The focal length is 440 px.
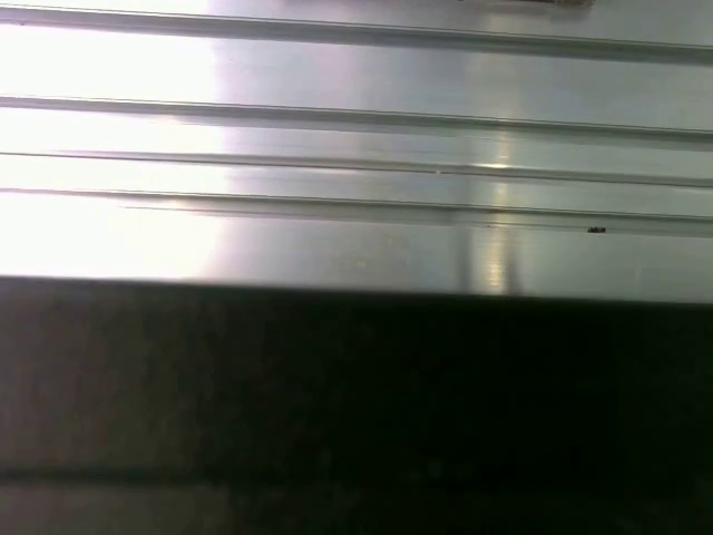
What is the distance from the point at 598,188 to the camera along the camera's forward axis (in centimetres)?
20.1

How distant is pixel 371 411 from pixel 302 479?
0.028m

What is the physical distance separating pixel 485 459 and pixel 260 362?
0.240 ft

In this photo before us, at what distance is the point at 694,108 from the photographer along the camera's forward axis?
201 millimetres

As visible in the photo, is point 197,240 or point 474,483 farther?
point 197,240

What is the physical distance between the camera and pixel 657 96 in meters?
0.201

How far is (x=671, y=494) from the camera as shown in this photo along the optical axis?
13.2 cm

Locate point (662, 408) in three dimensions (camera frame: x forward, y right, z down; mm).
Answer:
(135, 95, 42)

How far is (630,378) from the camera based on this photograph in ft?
0.448

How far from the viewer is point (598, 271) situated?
0.196 m

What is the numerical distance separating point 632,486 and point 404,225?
4.87 inches

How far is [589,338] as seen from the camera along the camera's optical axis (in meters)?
0.138

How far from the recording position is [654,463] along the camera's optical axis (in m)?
0.133

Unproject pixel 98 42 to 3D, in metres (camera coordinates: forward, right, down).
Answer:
(0.192, -0.112, -0.101)

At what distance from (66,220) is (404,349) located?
6.16 inches

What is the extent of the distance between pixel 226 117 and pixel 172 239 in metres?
0.058

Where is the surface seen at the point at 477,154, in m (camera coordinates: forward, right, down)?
(0.199, 0.055, -0.053)

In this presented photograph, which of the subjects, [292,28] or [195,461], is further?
[292,28]

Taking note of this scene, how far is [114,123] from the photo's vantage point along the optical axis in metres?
0.193

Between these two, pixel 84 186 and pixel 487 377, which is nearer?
pixel 487 377
